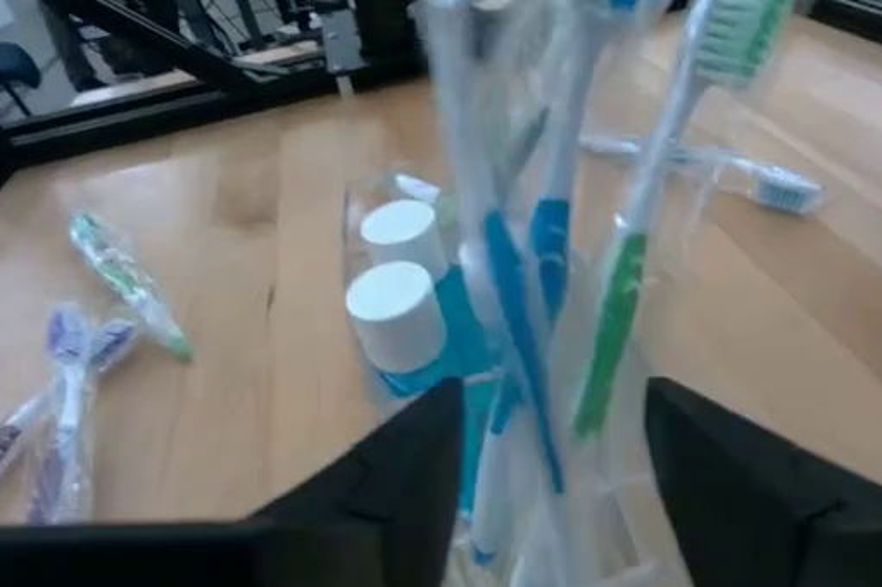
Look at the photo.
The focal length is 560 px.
What's the offset between my fingertips and the toothbrush seen at <730, 26>, per axis of my own frame? Right 0.033 m, then up 0.069 m, then forward 0.025 m.
